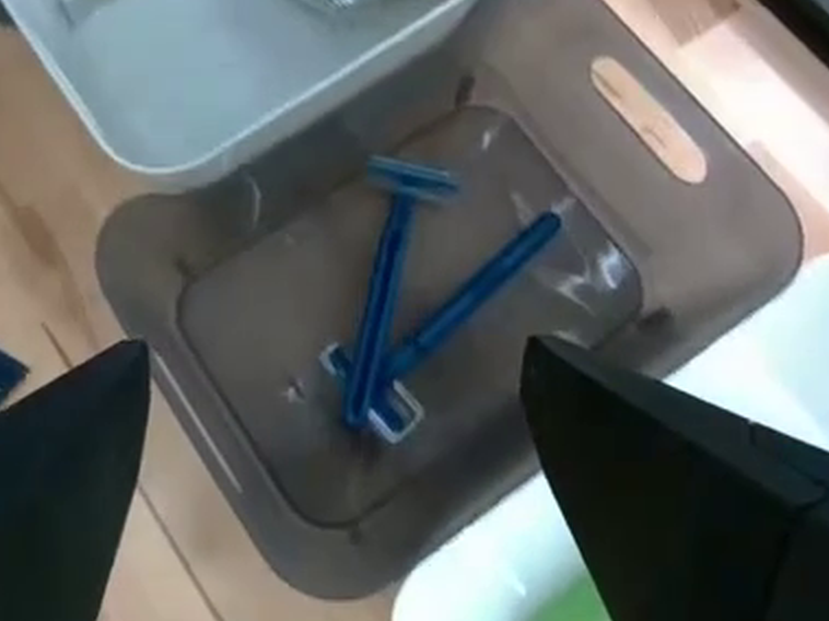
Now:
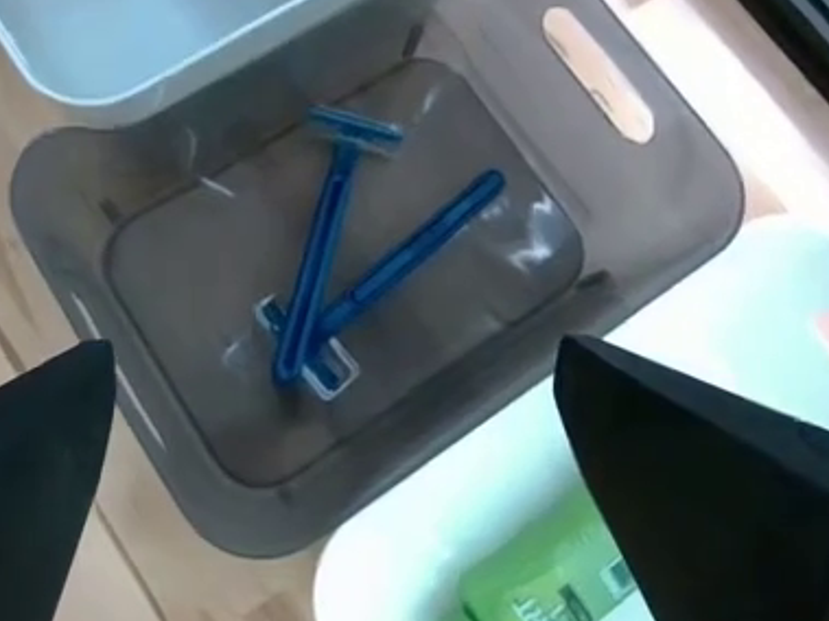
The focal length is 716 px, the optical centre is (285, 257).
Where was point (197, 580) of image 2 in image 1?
[275, 620]
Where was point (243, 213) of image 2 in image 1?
[307, 262]
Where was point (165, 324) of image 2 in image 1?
[236, 371]
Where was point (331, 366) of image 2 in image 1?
[396, 409]
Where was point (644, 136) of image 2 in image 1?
[697, 177]
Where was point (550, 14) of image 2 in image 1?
[597, 62]
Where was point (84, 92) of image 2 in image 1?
[157, 162]
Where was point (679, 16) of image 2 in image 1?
[731, 52]
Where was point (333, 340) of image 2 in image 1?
[397, 383]
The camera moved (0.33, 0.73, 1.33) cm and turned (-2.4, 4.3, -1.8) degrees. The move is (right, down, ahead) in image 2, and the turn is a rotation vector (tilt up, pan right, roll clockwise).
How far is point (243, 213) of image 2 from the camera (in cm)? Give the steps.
Match in image 1: (307, 262)
Lens distortion: small
Without the rotation = (307, 262) rotated by (2.4, -4.3, 1.8) degrees = (254, 232)
Disparity in y = 232 − 213 = 19 px
Pixels from centre = 232 − 257 = -25 px
Depth = (focal length × move down − pixels from centre × move ahead) / disparity = (716 × 0.73 − (-25) × 1.33) / 19 = (522.68 − (-33.25)) / 19 = 555.93 / 19 = 29.3 cm
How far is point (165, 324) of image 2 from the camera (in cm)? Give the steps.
Match in image 1: (236, 371)
Lens distortion: small
Without the rotation = (236, 371) rotated by (2.4, -4.3, 1.8) degrees = (179, 339)
Disparity in y = 339 − 324 = 15 px
Pixels from centre = 339 − 257 = 82 px
Depth = (focal length × move down − pixels from centre × move ahead) / disparity = (716 × 0.73 − 82 × 1.33) / 15 = (522.68 − 109.06) / 15 = 413.62 / 15 = 27.6 cm
